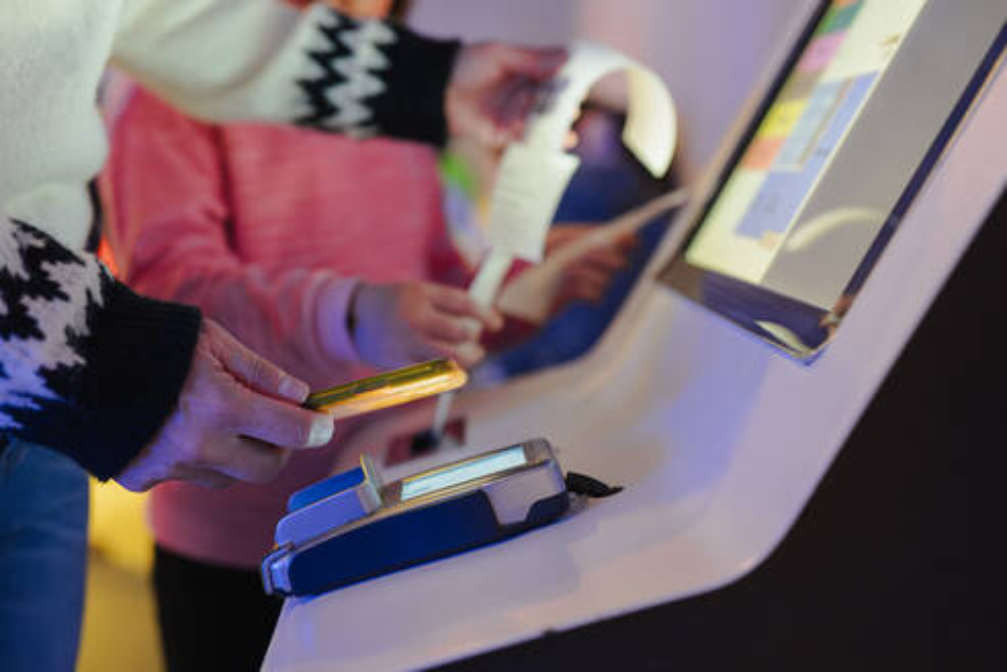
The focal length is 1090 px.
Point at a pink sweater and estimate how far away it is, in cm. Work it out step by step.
Pixel: (267, 267)
Opposite edges: (238, 566), (279, 128)
Size in the image = √((279 - 238)² + (566 - 128)²) = 440 px
Actual size ≈ 41.1 cm
Distance from the camera = focal length · actual size / size in the image = 1090 · 41.1 / 440 = 101.8 cm
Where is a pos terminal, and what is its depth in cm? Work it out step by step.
Pixel: (410, 517)
Opposite edges: (263, 562), (561, 476)
Size in the image = √((561 - 263)² + (562 - 476)²) = 310 px
Actual size ≈ 17.1 cm
Distance from the camera = focal length · actual size / size in the image = 1090 · 17.1 / 310 = 60.1 cm
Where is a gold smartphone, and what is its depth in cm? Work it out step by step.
Pixel: (389, 388)
Opposite edges: (305, 406), (463, 371)
Size in the image = √((463 - 305)² + (406 - 371)²) = 162 px
Actual size ≈ 9.1 cm
Distance from the camera = focal length · actual size / size in the image = 1090 · 9.1 / 162 = 61.2 cm
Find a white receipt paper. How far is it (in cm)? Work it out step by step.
Pixel: (555, 166)
Opposite edges: (490, 244), (645, 68)
Size in the image = √((645 - 490)² + (244 - 68)²) = 235 px
Actual size ≈ 17.4 cm
Distance from the camera = focal length · actual size / size in the image = 1090 · 17.4 / 235 = 80.7 cm
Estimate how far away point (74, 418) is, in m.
0.583
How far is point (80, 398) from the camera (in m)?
0.577
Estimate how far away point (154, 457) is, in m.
0.599
